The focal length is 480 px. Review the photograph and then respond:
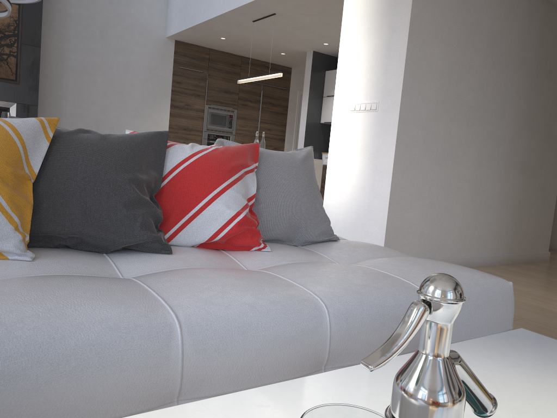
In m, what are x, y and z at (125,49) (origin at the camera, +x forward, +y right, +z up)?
(7.03, -2.22, 2.32)

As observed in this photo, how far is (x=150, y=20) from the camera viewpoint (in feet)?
23.6

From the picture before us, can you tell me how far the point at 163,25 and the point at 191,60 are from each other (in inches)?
25.5

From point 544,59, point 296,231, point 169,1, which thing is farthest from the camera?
point 169,1

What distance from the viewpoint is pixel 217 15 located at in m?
5.96

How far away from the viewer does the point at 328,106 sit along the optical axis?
7392 millimetres

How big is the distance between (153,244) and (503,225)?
3.96 meters

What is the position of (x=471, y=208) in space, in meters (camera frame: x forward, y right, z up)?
(4.23, 1.69, 0.00)

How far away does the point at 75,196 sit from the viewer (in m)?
1.46

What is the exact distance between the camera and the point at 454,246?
4.16 m

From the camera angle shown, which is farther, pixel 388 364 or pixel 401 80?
pixel 401 80

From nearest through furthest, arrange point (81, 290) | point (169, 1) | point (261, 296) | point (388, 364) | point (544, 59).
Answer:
point (388, 364) < point (81, 290) < point (261, 296) < point (544, 59) < point (169, 1)

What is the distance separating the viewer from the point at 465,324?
1.59m

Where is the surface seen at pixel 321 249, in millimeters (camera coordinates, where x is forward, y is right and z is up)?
(1982, 175, -164)

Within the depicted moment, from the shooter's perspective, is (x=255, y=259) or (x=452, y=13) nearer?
(x=255, y=259)

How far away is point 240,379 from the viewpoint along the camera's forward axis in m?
1.10

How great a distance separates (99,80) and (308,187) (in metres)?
5.79

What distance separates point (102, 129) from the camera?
6989mm

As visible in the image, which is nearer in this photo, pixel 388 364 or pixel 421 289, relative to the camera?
pixel 421 289

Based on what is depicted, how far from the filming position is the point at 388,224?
12.0ft

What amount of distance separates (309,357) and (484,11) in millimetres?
3776

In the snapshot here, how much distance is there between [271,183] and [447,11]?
8.61 ft

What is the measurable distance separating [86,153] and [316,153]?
621 cm
